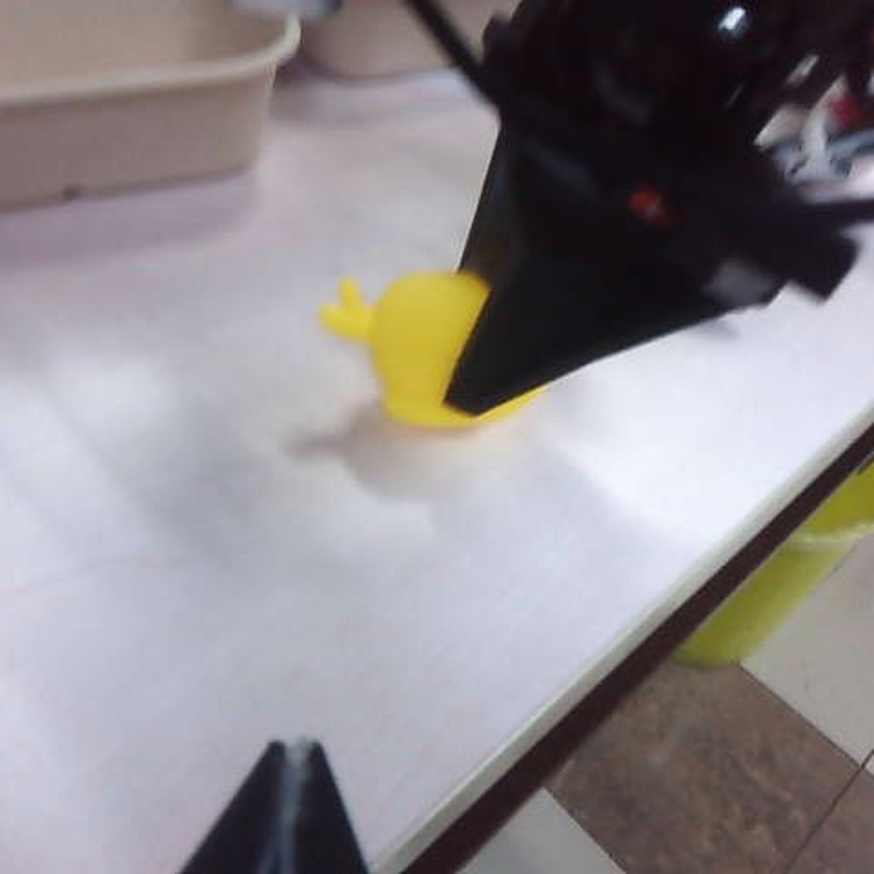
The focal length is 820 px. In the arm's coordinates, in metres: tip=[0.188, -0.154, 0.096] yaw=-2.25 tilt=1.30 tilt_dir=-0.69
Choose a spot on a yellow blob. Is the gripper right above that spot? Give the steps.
Yellow blob: at (419, 326)
Where the gripper would land: below the image
Gap right in the image ≈ 0.019 m
Gap up in the image ≈ 0.132 m
Image right, in the arm's axes = (cos(yaw), sin(yaw)) = (cos(-2.25), sin(-2.25)) = (-0.628, -0.778)
Image up, in the arm's axes = (-sin(yaw), cos(yaw)) = (0.778, -0.628)
Move = gap right × image right + gap up × image up = 0.019 × (-0.628, -0.778) + 0.132 × (0.778, -0.628) = (0.091, -0.098) m
Target = tip + move = (0.188, -0.154) + (0.091, -0.098) = (0.279, -0.252) m
Length of the move = √(0.091² + (-0.098)²) = 0.134 m
Lined up (within 0.02 m)? 0.134 ≥ 0.02, so no
